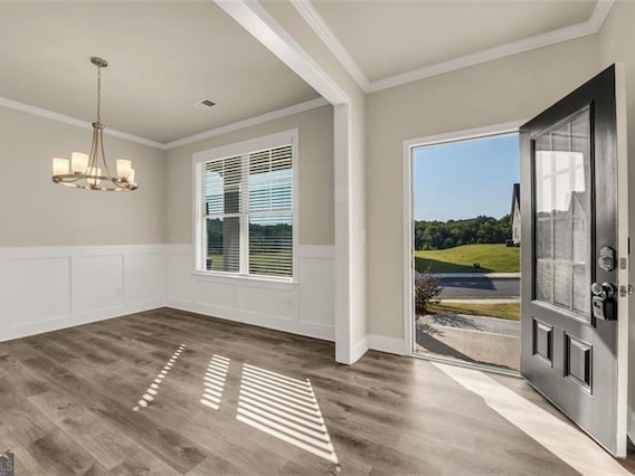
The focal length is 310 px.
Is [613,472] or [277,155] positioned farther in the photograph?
[277,155]

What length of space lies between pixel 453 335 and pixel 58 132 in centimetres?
591

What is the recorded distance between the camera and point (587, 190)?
201 centimetres

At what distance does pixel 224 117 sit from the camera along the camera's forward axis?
4.20m

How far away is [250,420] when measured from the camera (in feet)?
6.69

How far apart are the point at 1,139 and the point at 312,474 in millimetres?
4816

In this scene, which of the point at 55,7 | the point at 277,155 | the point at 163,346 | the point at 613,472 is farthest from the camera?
the point at 277,155

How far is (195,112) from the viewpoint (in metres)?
3.98

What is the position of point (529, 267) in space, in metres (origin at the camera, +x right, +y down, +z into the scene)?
(1.67, 0.23, 2.54)

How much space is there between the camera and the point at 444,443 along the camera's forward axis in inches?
73.0

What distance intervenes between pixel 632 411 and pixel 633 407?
0.03 m

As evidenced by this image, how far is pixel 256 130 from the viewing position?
427cm

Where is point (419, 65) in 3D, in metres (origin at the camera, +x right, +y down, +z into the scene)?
(0.95, -1.61, 2.95)

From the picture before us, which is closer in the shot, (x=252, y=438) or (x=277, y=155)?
(x=252, y=438)

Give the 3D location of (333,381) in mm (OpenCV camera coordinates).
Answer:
(130, 1208, 2614)

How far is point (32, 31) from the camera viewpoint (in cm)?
236

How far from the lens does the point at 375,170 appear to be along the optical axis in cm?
330

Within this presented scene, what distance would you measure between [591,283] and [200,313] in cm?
463

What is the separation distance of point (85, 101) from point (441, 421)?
15.8 feet

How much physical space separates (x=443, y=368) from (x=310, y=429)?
59.7 inches

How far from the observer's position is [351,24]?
7.79 ft

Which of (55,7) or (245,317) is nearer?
(55,7)

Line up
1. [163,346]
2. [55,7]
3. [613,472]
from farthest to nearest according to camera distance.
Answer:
[163,346]
[55,7]
[613,472]
